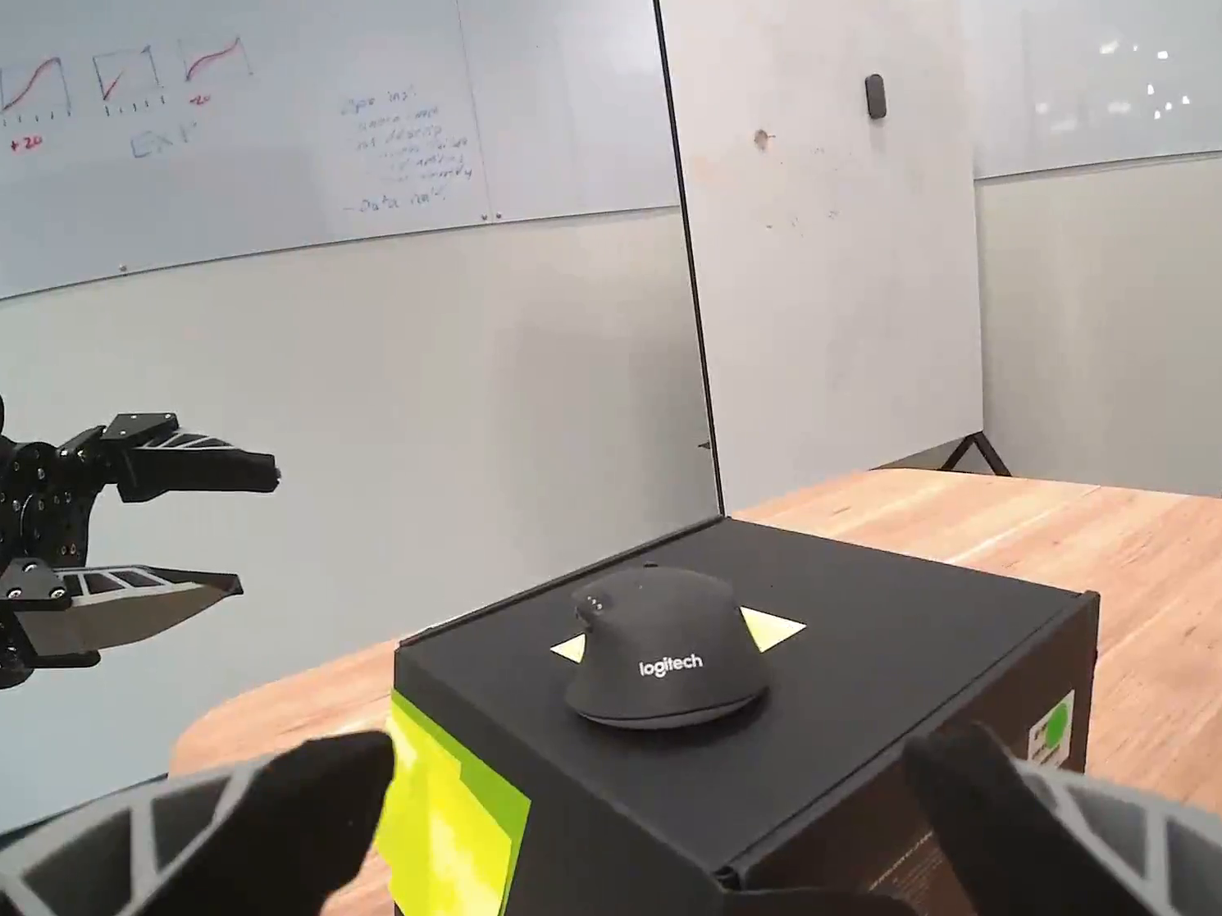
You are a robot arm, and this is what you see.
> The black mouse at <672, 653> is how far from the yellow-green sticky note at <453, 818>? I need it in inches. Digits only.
5
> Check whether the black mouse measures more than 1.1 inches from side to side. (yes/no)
yes
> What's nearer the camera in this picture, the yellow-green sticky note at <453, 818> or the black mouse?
black mouse
